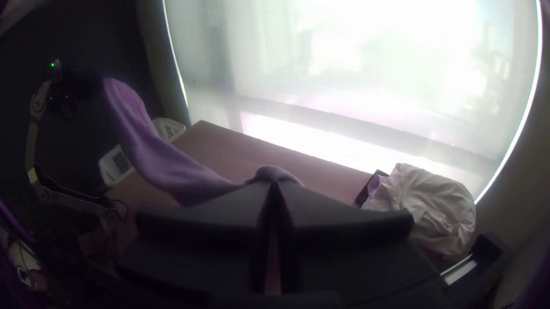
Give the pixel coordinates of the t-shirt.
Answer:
(172, 166)

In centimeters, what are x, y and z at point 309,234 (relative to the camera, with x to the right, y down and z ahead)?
(0.7, 2.1, 3.7)

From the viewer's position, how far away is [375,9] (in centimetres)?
46.3

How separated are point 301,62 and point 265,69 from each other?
0.176 metres

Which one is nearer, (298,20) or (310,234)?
(310,234)

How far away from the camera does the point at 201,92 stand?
117.5 cm

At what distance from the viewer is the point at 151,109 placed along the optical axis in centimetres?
161.2

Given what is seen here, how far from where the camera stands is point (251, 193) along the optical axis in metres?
0.073

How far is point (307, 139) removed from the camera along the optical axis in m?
0.891

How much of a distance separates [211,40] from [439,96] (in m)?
1.033

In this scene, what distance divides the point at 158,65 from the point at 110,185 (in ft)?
3.476

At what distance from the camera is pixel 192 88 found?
1.218m

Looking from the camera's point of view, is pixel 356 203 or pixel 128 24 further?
pixel 128 24

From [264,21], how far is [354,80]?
0.416 m

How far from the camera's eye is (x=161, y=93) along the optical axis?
1.564m

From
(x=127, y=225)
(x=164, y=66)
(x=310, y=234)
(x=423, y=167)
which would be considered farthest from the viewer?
(x=164, y=66)

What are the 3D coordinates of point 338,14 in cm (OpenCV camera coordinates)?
(20.7, -38.4, 53.8)

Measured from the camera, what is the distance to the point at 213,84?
3.508 ft
